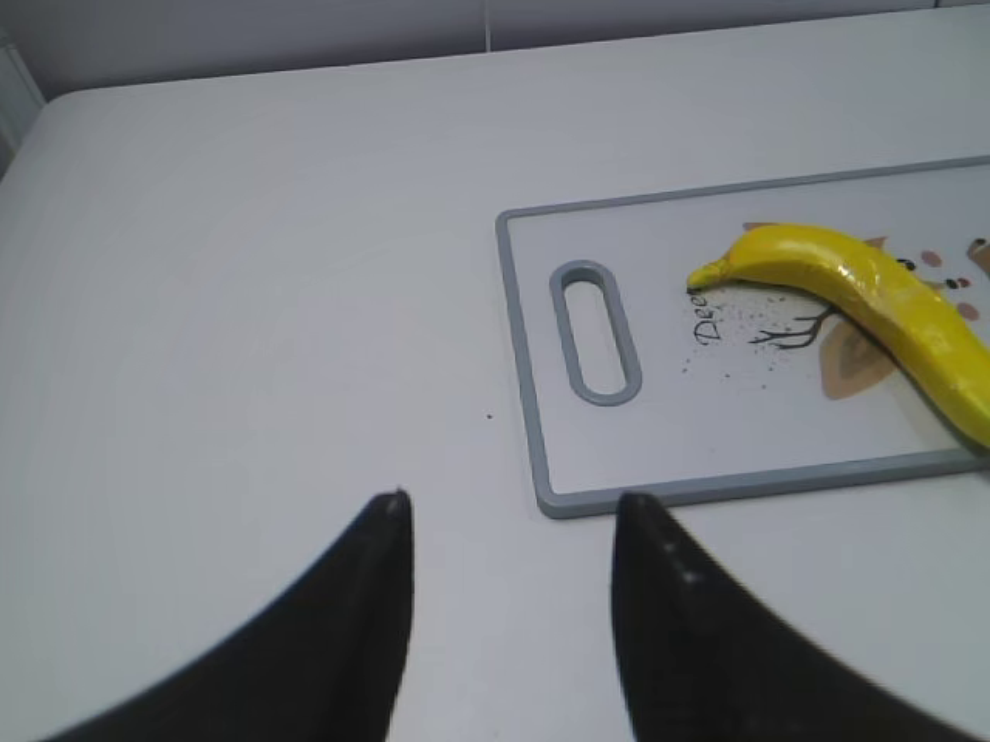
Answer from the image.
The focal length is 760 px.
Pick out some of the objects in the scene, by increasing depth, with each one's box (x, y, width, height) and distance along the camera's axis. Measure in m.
1. yellow banana: [687, 224, 303, 223]; 0.390 m
2. white cutting board: [498, 161, 492, 355]; 0.408 m

